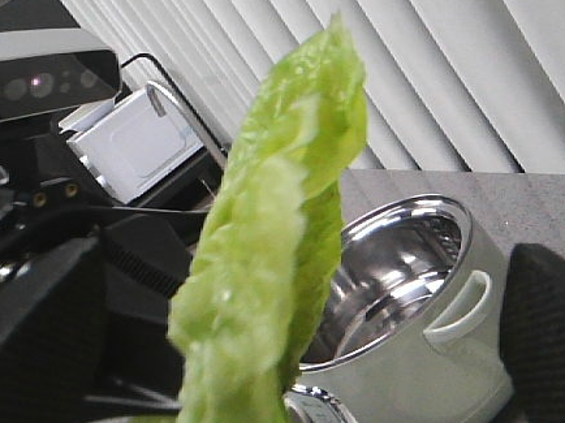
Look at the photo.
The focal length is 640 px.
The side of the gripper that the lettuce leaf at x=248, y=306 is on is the left.
